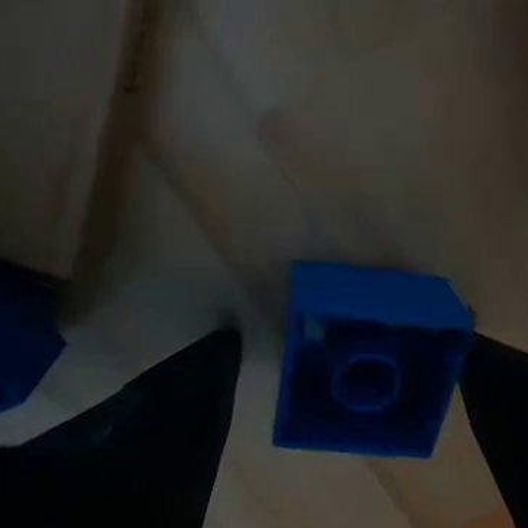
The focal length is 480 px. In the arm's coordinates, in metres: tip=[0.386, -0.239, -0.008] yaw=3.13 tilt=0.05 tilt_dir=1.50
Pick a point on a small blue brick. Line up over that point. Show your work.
Small blue brick: at (379, 342)
Where the gripper would land: (352, 347)
Error right in the picture ≈ 0.003 m
Error up in the picture ≈ 0.014 m
Picture right, in the arm's axes = (cos(yaw), sin(yaw)) = (cos(3.13), sin(3.13)) = (-1.000, 0.012)
Picture up, in the arm's axes = (-sin(yaw), cos(yaw)) = (-0.012, -1.000)
Move = error right * picture right + error up * picture up = 0.003 * (-1.000, 0.012) + 0.014 * (-0.012, -1.000) = (-0.003, -0.014) m
Target = tip + move = (0.386, -0.239) + (-0.003, -0.014) = (0.383, -0.253) m
Length of the move = sqrt((-0.003)^2 + (-0.014)^2) = 0.014 m
Lined up before the move (within 0.02 m)? 0.014 < 0.02, so yes
